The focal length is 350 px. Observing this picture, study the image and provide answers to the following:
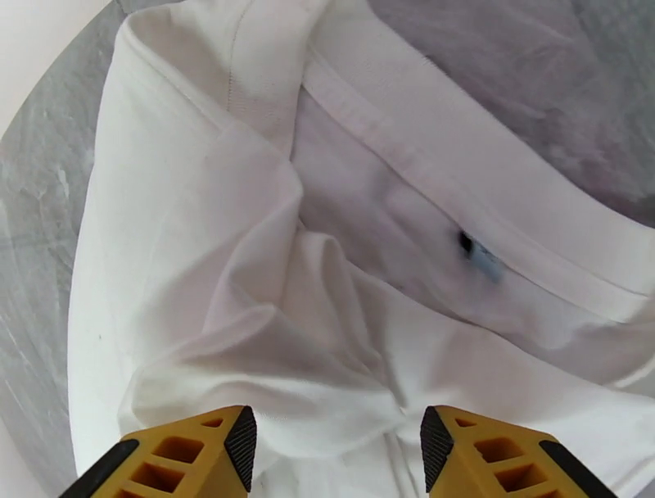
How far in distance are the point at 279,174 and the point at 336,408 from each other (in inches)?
2.96

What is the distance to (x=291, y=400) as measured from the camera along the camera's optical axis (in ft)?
0.329

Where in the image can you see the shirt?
[246,287]

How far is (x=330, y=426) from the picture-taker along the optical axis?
0.103 meters

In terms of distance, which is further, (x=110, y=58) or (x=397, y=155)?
(x=110, y=58)

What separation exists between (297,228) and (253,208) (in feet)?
0.051

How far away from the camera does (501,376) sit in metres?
0.100

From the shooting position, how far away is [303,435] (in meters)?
0.103

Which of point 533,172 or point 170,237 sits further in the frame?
point 170,237

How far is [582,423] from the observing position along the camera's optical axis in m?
0.094

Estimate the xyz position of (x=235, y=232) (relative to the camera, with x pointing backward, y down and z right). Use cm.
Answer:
(-10.8, -0.6, -3.3)

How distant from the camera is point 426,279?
4.05 inches

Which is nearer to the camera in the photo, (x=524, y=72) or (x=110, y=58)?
(x=524, y=72)

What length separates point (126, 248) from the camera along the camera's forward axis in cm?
12.7

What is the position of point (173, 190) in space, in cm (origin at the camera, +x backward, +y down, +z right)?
(-11.5, -2.2, -6.0)

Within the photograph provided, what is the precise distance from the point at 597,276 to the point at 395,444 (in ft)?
0.301

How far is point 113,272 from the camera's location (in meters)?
0.133

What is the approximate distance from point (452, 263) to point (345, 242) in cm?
3.4
